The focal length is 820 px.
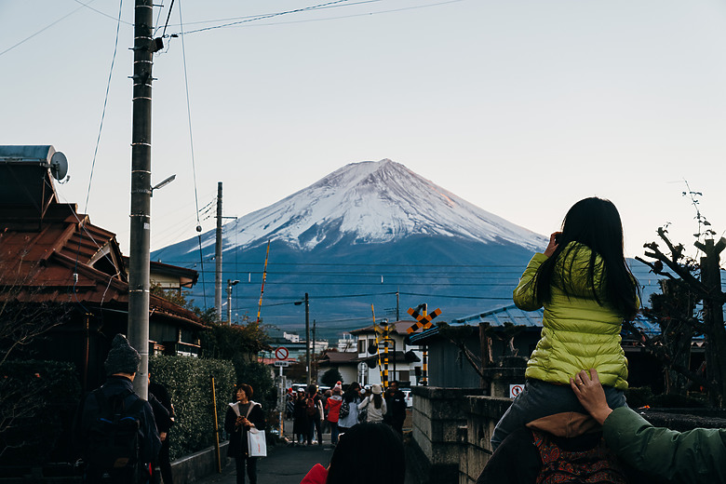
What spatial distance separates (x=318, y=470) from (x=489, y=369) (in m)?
9.62

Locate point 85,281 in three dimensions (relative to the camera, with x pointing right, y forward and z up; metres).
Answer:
(-5.06, 14.98, -0.72)

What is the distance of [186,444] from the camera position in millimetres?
15898

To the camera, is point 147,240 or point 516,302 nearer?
point 516,302

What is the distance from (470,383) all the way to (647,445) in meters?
23.2

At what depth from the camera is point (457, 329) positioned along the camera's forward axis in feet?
53.5

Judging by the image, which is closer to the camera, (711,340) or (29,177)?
(711,340)

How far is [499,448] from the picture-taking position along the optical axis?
3252mm

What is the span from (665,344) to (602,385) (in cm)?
1371

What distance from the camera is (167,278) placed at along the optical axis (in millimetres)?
33344

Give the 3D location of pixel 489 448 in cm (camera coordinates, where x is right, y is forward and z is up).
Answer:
(112, 732, -183)

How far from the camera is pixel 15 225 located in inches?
666

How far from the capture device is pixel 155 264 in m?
32.0

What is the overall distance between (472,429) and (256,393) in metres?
19.1

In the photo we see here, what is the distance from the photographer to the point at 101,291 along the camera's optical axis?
14773mm

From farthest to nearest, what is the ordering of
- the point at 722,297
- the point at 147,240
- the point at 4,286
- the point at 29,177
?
the point at 29,177 > the point at 4,286 > the point at 147,240 > the point at 722,297

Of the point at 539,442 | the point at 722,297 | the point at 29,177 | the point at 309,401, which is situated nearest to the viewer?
the point at 539,442

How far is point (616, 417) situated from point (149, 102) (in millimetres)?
9781

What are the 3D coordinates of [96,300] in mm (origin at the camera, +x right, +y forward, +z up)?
(-4699, 14492, -1025)

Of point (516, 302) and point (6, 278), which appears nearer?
point (516, 302)

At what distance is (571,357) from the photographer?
10.7 feet

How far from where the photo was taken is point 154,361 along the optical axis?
1439 cm

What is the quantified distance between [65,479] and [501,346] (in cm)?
1856
